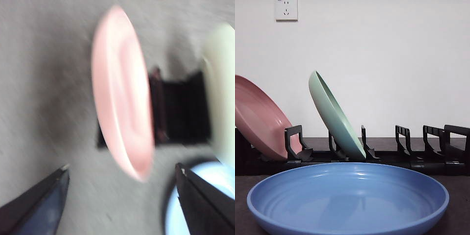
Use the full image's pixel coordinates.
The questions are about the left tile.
1. How far is the green plate at column 229, row 93 from where the fingertips are? Report lengths in centimeters. Round it. Just the number.
18
